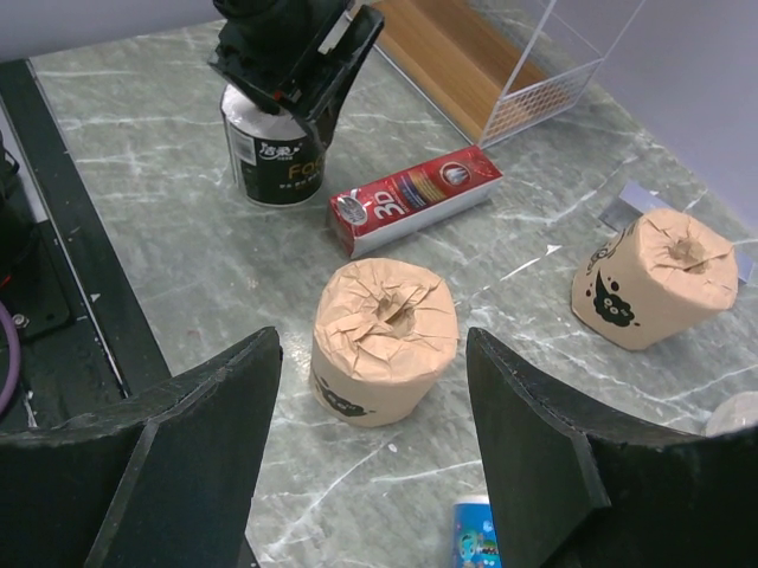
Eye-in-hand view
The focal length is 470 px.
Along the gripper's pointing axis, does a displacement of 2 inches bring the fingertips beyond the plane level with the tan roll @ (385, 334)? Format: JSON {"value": false}
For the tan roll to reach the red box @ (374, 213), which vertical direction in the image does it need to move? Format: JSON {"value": "up"}
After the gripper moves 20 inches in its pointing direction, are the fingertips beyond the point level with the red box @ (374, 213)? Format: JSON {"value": true}
